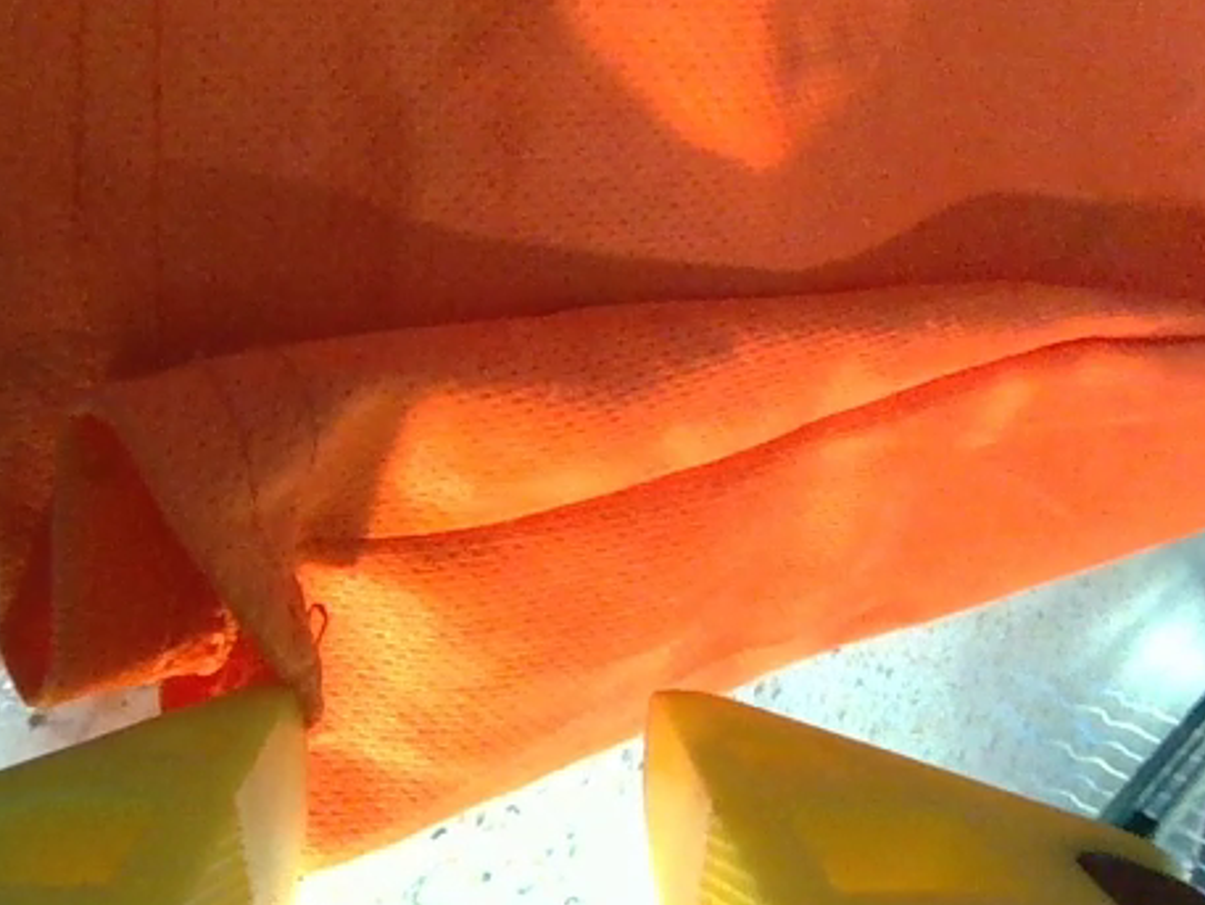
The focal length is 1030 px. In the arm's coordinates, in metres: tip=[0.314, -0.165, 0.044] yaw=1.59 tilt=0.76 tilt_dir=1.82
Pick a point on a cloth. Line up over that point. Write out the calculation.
Cloth: pixel (597, 222)
Where the gripper would land: (315, 630)
Gap right in the picture ≈ 0.044 m
Gap up in the picture ≈ 0.040 m
Picture right, in the arm's axes = (cos(yaw), sin(yaw)) = (cos(1.59), sin(1.59)) = (-0.019, 1.000)
Picture up, in the arm's axes = (-sin(yaw), cos(yaw)) = (-1.000, -0.019)
Move = gap right × picture right + gap up × picture up = 0.044 × (-0.019, 1.000) + 0.040 × (-1.000, -0.019) = (-0.041, 0.043) m
Goal = tip + move = (0.314, -0.165) + (-0.041, 0.043) = (0.273, -0.122) m
Distance to move = √((-0.041)² + 0.043²) = 0.059 m
Lined up before the move (within 0.02 m)? 0.059 ≥ 0.02, so no
